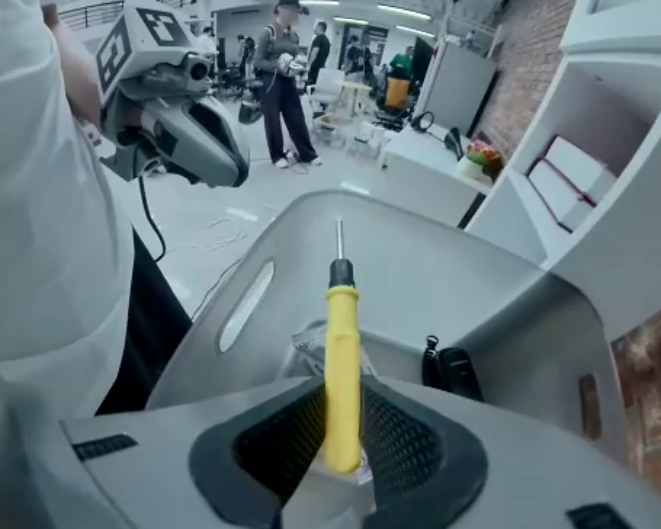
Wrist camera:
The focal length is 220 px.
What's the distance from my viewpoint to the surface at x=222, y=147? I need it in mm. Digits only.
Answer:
165
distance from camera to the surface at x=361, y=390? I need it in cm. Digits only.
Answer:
10.0
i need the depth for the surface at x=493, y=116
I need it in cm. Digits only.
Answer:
128.8
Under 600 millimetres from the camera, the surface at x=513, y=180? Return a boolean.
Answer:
True
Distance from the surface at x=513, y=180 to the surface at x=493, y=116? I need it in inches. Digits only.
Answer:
66.3
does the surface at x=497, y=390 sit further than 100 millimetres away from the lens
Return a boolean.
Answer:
True
